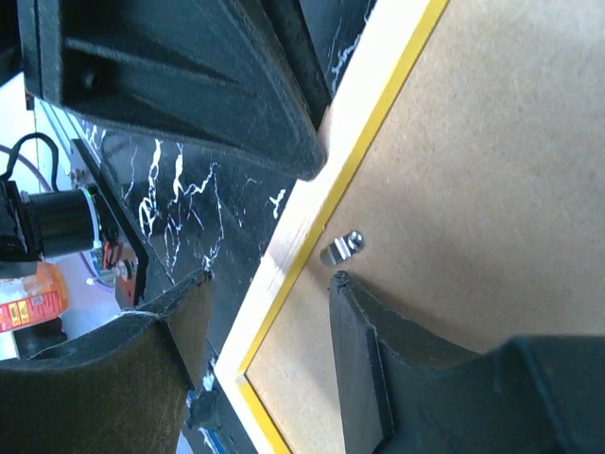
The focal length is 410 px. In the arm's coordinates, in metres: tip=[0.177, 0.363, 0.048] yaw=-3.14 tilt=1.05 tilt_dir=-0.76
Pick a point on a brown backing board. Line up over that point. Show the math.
Brown backing board: at (514, 202)
Spot straight below the gripper: (313, 267)
Offset right in the picture ≈ 0.072 m
Offset up in the picture ≈ 0.035 m
Picture right, in the arm's axes = (cos(yaw), sin(yaw)) = (cos(-3.14), sin(-3.14)) = (-1.000, -0.002)
Picture up, in the arm's axes = (-sin(yaw), cos(yaw)) = (0.002, -1.000)
Move = offset right × picture right + offset up × picture up = 0.072 × (-1.000, -0.002) + 0.035 × (0.002, -1.000) = (-0.072, -0.035) m
Target = tip + move = (0.177, 0.363) + (-0.072, -0.035) = (0.105, 0.328) m
Distance to move = √((-0.072)² + (-0.035)²) = 0.080 m
Already lined up (within 0.02 m)? 0.080 ≥ 0.02, so no
